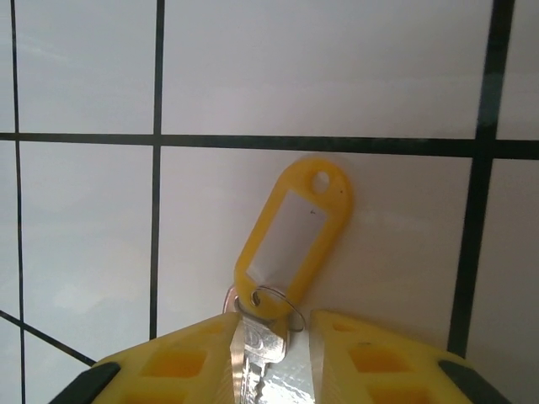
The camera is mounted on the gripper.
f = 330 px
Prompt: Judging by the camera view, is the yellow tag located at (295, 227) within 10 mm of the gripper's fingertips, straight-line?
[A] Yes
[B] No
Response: B

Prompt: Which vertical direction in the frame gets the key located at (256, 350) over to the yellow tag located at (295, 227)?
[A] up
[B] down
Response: A

